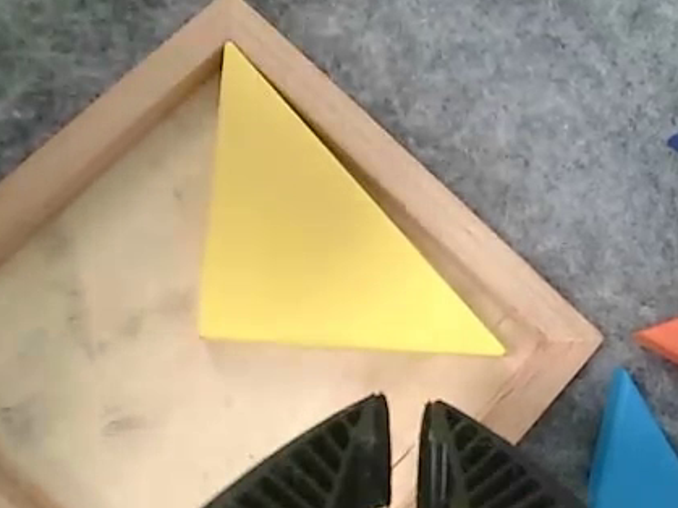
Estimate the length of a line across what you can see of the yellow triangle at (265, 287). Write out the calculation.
Actual span ≈ 4.8 cm
Edges: (207, 339), (370, 194)
Span in the image = √((370 − 207)² + (339 − 194)²) = 218 px
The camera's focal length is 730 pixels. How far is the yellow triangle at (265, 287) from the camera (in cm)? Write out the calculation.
Depth = focal length × actual span ÷ span in the image = 730 × 4.8 ÷ 218 = 16.1 cm
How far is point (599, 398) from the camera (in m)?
0.18
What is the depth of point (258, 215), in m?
0.16
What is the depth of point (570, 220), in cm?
18.4
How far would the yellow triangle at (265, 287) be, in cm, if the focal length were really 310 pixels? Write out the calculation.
Depth = focal length × actual span ÷ span in the image = 310 × 4.8 ÷ 218 = 6.8 cm
